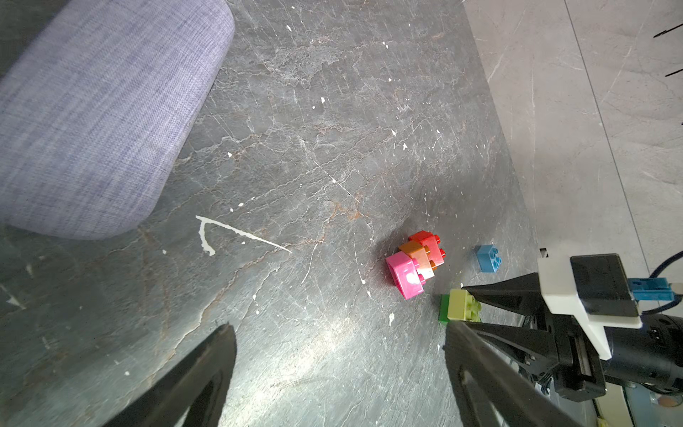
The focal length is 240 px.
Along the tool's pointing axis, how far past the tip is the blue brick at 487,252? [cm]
About 24.5 cm.
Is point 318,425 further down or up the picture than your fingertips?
Down.
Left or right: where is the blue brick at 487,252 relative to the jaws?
Right.
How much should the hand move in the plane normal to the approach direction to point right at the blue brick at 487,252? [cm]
Right: 23.5 cm, down: 14.9 cm.
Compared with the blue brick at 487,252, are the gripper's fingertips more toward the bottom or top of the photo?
Bottom.
